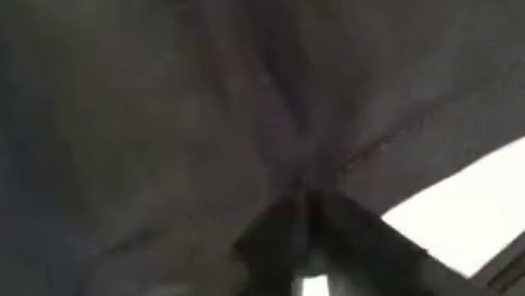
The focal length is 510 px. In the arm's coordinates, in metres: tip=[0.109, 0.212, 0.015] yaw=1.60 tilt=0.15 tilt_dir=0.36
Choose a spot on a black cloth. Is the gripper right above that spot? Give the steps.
Black cloth: at (103, 32)
Going straight down, the gripper lands at: (299, 157)
Gap right in the image ≈ -0.043 m
Gap up in the image ≈ 0.034 m
Image right, in the arm's axes = (cos(yaw), sin(yaw)) = (cos(1.60), sin(1.60)) = (-0.029, 1.000)
Image up, in the arm's axes = (-sin(yaw), cos(yaw)) = (-1.000, -0.029)
Move = gap right * image right + gap up * image up = -0.043 * (-0.029, 1.000) + 0.034 * (-1.000, -0.029) = (-0.033, -0.044) m
Goal = tip + move = (0.109, 0.212) + (-0.033, -0.044) = (0.076, 0.168) m
Distance to move = sqrt((-0.033)^2 + (-0.044)^2) = 0.055 m
Lined up (within 0.02 m)? 0.055 >= 0.02, so no
